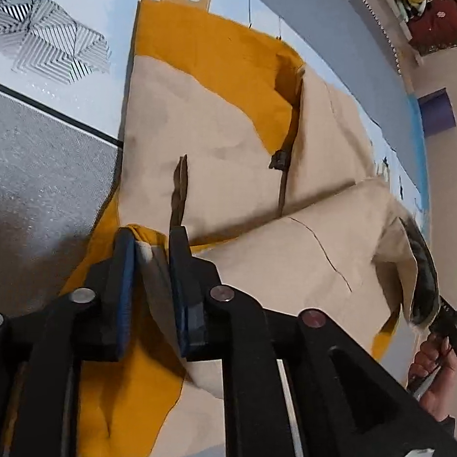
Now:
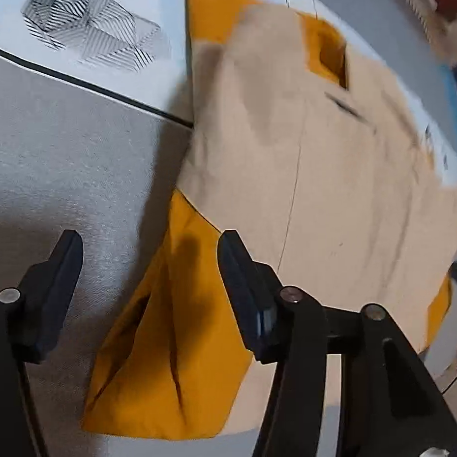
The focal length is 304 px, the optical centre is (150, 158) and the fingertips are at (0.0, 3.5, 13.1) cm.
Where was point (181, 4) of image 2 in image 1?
[132, 15]
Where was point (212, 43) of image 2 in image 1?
[157, 59]
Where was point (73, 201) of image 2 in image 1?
out of view
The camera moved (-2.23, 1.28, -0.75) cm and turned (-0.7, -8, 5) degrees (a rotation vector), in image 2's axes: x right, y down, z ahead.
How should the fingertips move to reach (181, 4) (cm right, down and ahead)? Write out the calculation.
Same point in image 1: (132, 15)
Lens distortion: too large to triangulate
Depth ≈ 26.0 cm
Right of the camera ≈ 2.9 cm
Down from the camera ≈ -14.5 cm
From the fingertips = (right, down, depth) - fingertips = (2.9, -14.5, 26.0) - (0.0, 3.5, 13.1) = (2.9, -18.0, 12.9) cm
Is that point where the fingertips would close? no
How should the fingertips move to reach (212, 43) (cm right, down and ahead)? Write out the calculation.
Same point in image 1: (157, 59)
Lens distortion: too large to triangulate
Depth ≈ 23.1 cm
Right of the camera ≈ 5.0 cm
Down from the camera ≈ -9.4 cm
From the fingertips = (right, down, depth) - fingertips = (5.0, -9.4, 23.1) - (0.0, 3.5, 13.1) = (5.0, -12.9, 10.0) cm
Is that point where the fingertips would close? no
